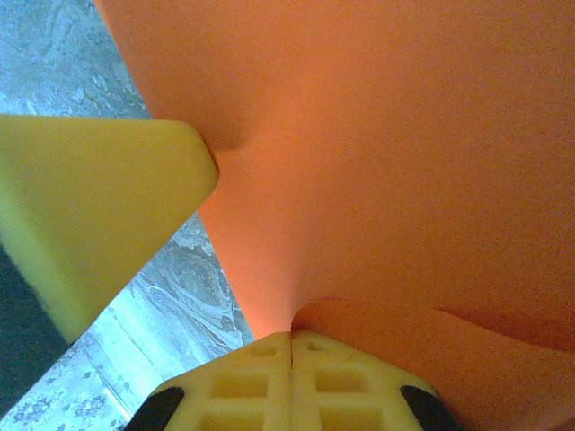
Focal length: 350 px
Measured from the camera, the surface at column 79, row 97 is 13.2 cm away.
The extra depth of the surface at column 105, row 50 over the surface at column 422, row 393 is 4.3 cm.
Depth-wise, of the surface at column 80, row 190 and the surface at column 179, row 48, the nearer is the surface at column 80, row 190.
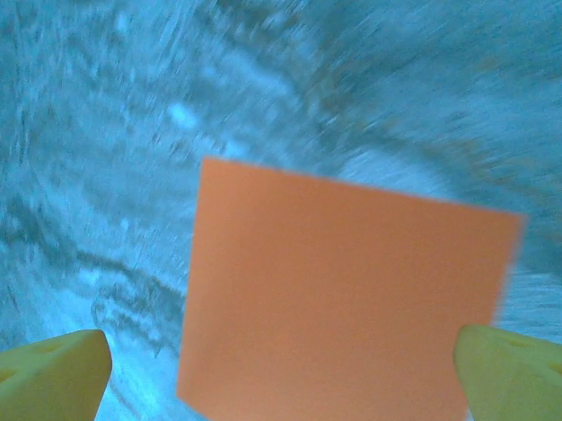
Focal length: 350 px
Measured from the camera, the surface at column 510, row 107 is 15.3 cm away.
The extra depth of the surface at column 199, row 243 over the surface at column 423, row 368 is 8.0 cm.
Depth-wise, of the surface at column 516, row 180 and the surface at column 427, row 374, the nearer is the surface at column 516, row 180.
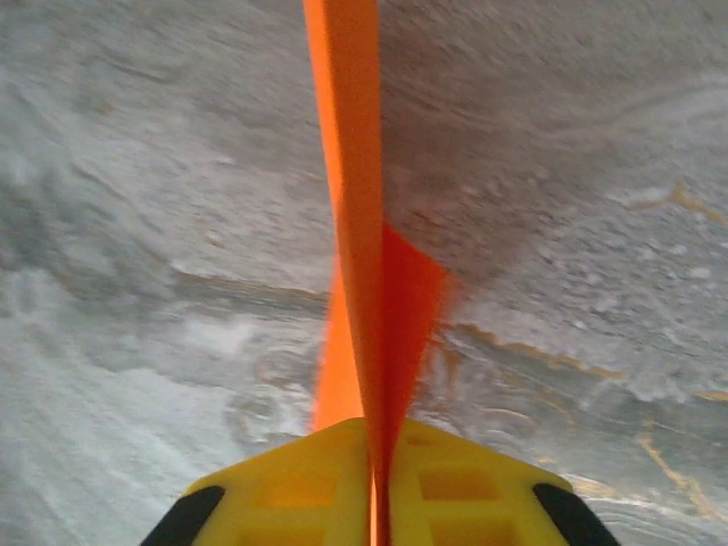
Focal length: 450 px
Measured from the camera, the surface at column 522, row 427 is 13.6 cm away.
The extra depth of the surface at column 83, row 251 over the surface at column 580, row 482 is 7.2 cm.
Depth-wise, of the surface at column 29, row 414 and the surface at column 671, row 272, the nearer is the surface at column 671, row 272.
